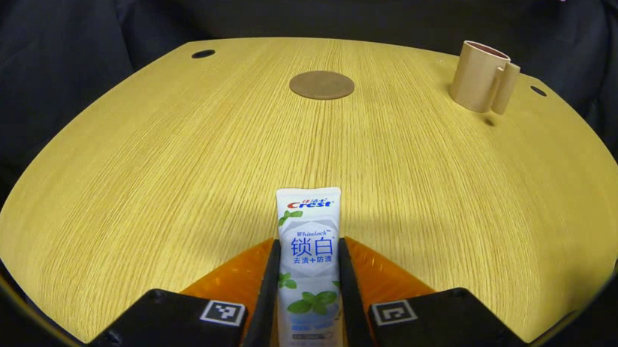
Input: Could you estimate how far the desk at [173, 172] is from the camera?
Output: approx. 20.9 cm
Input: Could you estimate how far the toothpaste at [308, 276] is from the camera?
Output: approx. 12.0 cm
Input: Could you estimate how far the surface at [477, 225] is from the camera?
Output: approx. 17.2 cm
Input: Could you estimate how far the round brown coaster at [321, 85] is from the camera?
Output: approx. 33.4 cm
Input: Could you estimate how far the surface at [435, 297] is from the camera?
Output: approx. 7.0 cm
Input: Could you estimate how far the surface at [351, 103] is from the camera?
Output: approx. 30.4 cm
